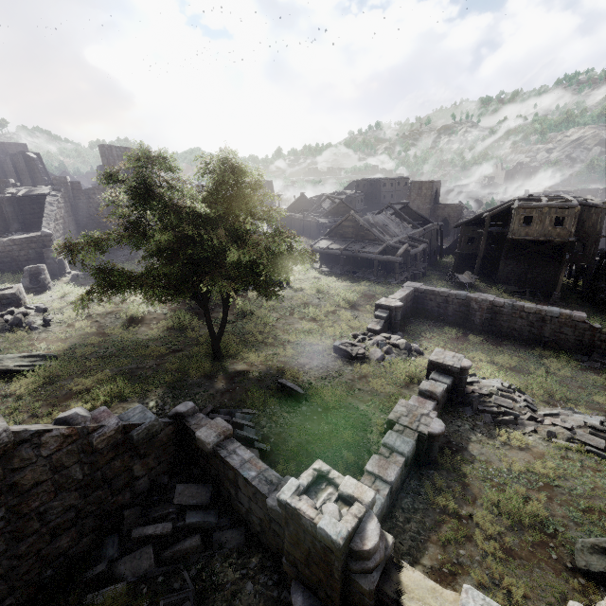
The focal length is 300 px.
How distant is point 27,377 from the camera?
43.1 feet

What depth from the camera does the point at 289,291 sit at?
2522 cm

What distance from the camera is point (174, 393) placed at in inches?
490

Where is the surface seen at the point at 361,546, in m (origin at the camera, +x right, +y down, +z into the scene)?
(0.97, 4.05, 5.04)

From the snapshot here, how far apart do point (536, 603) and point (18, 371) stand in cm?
1878

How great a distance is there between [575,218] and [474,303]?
51.3ft

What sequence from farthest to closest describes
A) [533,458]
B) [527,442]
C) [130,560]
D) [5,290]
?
[5,290]
[527,442]
[533,458]
[130,560]

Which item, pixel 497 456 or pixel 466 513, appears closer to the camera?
pixel 466 513

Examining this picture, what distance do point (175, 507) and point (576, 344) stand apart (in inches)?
898

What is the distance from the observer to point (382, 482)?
796cm

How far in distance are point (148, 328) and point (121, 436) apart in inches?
508

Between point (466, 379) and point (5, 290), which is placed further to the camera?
point (5, 290)

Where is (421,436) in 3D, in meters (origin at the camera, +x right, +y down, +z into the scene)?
(3.72, 4.17, 9.49)

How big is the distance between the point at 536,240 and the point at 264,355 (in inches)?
1135

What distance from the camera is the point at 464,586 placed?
15.5ft

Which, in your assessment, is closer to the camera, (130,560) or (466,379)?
(130,560)

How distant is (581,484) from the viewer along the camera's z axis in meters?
9.12

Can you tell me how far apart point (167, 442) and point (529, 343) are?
2205 centimetres

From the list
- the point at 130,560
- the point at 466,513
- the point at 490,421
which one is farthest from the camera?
the point at 490,421

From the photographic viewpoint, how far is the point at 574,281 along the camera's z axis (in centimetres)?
3384

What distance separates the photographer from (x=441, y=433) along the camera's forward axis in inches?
377

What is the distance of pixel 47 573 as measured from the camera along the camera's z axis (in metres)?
6.19

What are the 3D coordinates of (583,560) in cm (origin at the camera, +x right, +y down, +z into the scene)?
(618, 566, 667)
